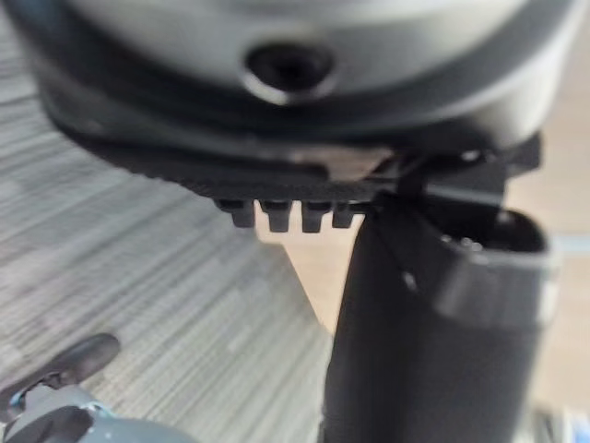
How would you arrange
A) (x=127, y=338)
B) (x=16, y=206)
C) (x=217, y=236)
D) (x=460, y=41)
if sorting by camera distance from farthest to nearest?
(x=217, y=236)
(x=127, y=338)
(x=16, y=206)
(x=460, y=41)

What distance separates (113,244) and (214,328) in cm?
33.6

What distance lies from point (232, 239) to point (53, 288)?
0.389 metres

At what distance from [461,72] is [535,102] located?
0.046 feet

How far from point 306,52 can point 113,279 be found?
2.212ft

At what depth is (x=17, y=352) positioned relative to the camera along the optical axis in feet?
1.536

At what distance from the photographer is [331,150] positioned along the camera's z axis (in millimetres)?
54

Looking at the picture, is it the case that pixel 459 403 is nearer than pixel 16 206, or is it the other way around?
pixel 459 403

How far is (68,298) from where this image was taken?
0.520 m

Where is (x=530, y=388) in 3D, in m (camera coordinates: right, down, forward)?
(0.038, 0.026, 0.046)

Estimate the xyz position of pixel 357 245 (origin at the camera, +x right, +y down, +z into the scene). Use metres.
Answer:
(0.012, 0.002, 0.065)

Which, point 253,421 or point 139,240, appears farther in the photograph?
point 253,421

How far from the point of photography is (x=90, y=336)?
21.61 inches

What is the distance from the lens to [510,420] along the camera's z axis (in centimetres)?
4.6

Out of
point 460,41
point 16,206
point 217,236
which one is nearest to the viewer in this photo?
point 460,41

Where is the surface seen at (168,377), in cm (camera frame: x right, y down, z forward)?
(-33.9, 34.2, 67.1)

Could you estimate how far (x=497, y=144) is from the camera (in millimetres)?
51

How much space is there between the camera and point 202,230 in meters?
0.713

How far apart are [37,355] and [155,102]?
0.683 metres

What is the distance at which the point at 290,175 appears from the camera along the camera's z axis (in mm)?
62

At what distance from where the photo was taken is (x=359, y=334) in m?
0.061

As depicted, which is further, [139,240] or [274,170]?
[139,240]

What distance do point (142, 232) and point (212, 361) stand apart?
39.9cm
